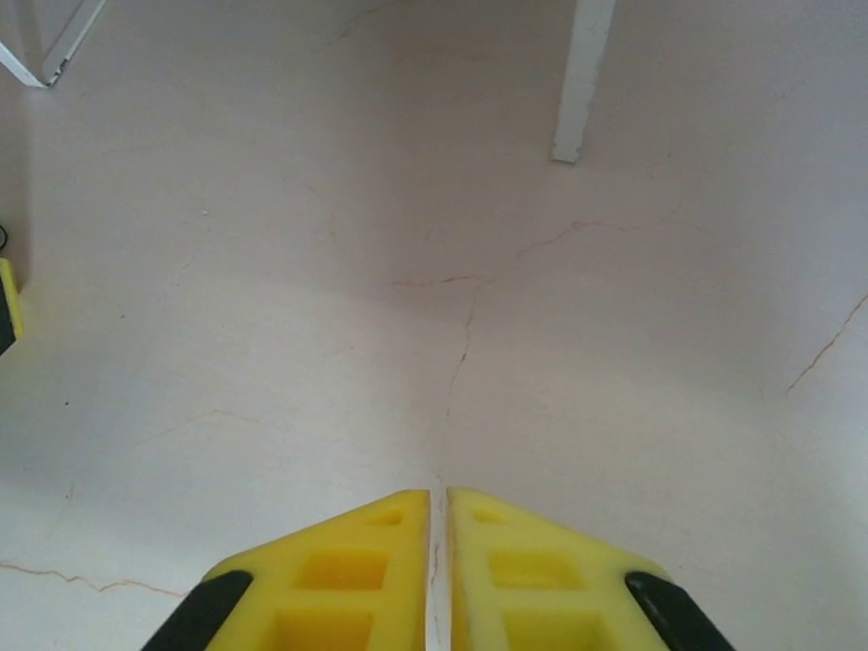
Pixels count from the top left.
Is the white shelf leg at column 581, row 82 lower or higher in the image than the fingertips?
Higher.
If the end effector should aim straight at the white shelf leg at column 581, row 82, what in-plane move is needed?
Right 52 mm, up 65 mm.
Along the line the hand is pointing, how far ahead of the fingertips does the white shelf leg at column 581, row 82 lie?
144 mm.
